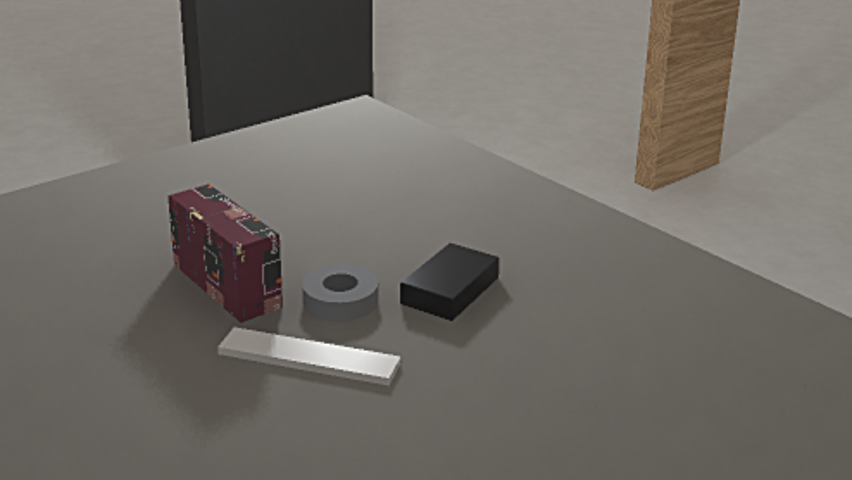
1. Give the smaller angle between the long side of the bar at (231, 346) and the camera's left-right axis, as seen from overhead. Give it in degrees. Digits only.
16
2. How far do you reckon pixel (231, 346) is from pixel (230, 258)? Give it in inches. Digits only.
3.0
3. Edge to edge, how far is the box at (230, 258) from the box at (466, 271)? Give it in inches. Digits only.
4.1
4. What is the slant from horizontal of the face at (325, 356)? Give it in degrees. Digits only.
1
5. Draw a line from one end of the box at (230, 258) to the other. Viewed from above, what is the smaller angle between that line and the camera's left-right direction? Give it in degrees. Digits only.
52
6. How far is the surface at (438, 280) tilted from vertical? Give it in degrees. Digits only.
90
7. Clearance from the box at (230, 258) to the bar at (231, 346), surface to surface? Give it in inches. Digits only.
0.7
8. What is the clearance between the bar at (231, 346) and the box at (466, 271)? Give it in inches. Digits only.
3.1
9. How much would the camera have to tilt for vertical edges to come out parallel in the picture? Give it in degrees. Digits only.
28
